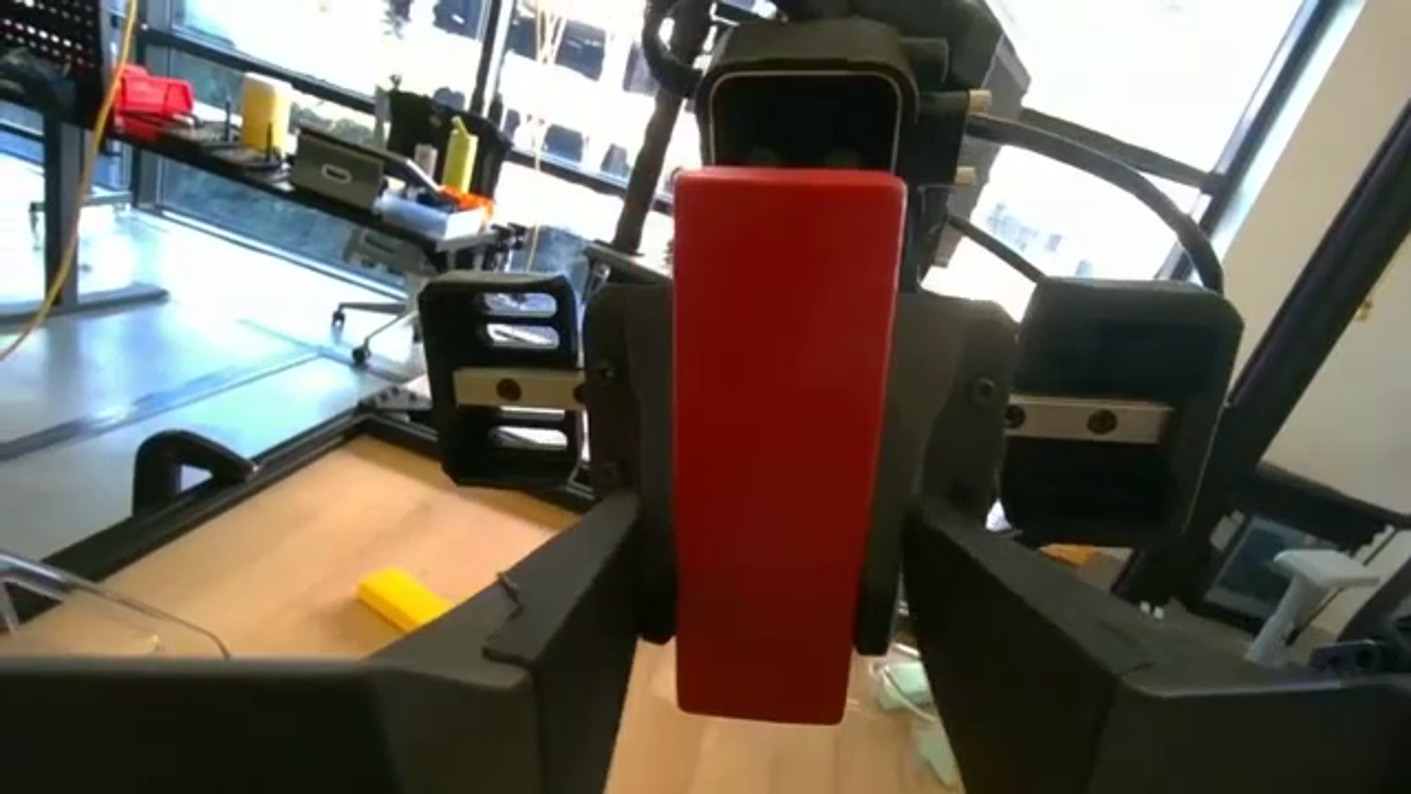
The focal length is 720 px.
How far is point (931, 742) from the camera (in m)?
0.537
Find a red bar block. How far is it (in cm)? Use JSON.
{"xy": [785, 232], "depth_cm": 8.1}
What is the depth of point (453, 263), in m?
2.348
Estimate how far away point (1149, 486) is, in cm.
18.1
